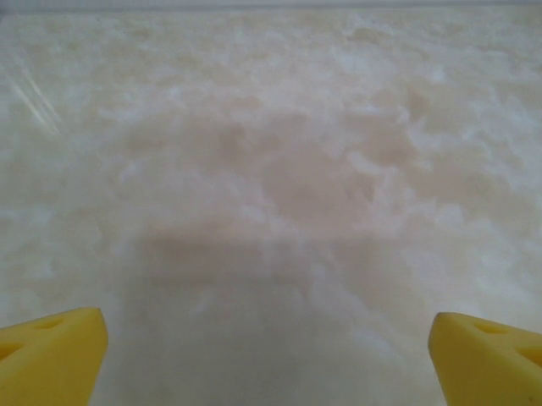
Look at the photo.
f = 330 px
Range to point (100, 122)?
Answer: Approximately 9.8 in.
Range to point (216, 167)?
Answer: Approximately 8.8 in.
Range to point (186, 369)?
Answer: Approximately 6.1 in.
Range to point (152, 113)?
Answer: Approximately 10.0 in.
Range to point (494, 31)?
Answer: Approximately 12.4 in.
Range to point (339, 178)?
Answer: Approximately 8.6 in.
